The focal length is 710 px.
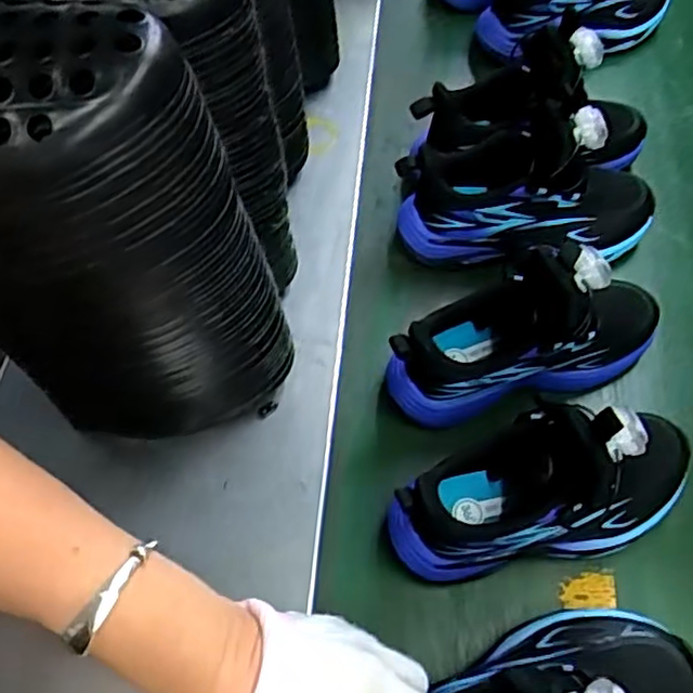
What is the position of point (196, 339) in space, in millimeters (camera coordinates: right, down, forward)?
(-85, -4, 401)

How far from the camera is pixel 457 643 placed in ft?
1.482

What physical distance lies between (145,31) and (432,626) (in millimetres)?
375

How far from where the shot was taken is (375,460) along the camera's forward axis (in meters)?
0.507

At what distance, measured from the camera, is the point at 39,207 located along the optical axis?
0.987 feet

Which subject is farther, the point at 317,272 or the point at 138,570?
the point at 317,272

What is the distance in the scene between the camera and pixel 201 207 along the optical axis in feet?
1.101

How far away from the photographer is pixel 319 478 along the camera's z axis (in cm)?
46.7

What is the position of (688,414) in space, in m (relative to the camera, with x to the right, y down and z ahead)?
(0.251, 0.050, 0.522)

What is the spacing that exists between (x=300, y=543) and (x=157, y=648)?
0.517 ft

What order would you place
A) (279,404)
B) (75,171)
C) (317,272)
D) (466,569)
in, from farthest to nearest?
(317,272) > (279,404) > (466,569) > (75,171)

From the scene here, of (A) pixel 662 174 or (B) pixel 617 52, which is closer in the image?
(A) pixel 662 174

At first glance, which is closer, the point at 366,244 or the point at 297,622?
the point at 297,622

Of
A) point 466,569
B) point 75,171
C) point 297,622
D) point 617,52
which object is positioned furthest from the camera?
point 617,52

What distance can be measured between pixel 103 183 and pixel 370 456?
0.283 m

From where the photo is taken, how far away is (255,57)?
0.379 meters

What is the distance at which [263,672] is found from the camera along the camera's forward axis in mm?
311

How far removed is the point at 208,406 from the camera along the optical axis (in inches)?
17.91

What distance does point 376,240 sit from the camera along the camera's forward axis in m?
0.600

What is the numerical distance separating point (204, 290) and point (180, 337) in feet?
0.120

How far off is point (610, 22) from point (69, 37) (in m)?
0.593

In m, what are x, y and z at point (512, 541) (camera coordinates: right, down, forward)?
(0.099, 0.116, 0.422)

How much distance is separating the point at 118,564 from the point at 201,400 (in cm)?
15.9
